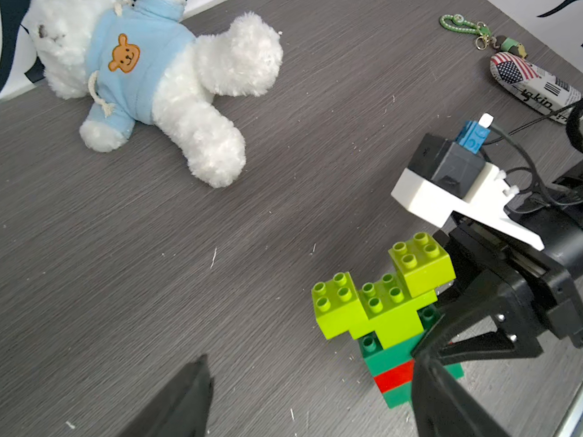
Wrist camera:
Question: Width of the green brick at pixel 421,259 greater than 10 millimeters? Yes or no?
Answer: Yes.

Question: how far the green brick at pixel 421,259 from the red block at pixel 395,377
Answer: Approximately 89 millimeters.

